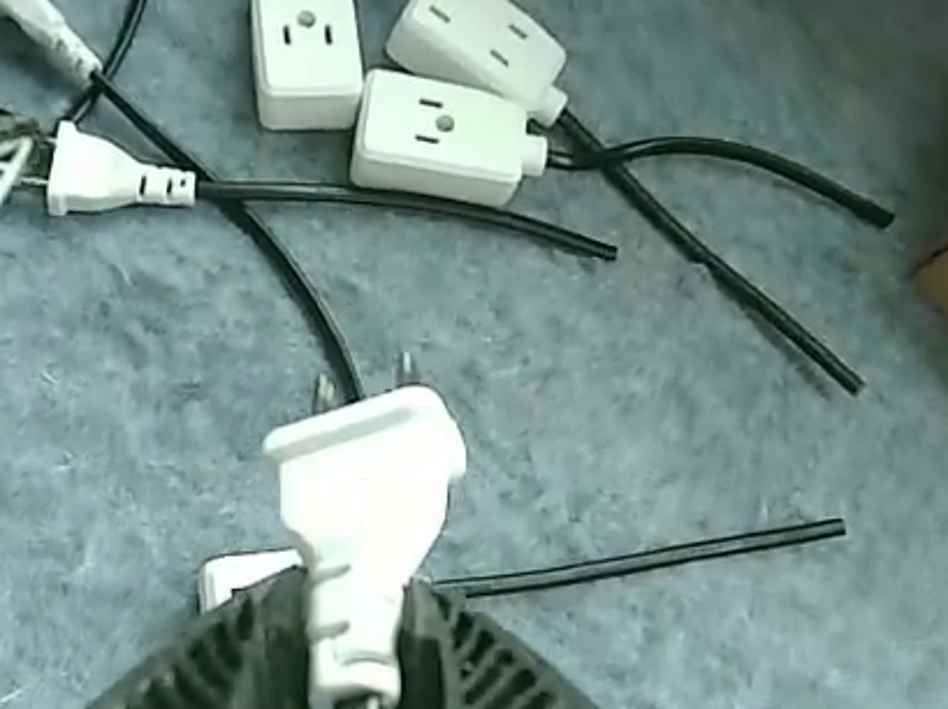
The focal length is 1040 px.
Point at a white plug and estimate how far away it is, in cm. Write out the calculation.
Location: (434, 140)
Edges: (357, 124), (546, 162)
Size in pixels = sqrt((546 - 357)^2 + (162 - 124)^2) = 193 px
Physical size: about 5.7 cm
Depth = focal length * physical size / size in pixels = 1040 * 5.7 / 193 = 30.7 cm
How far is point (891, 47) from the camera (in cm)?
37.4
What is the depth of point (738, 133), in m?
0.348
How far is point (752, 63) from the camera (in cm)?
35.8
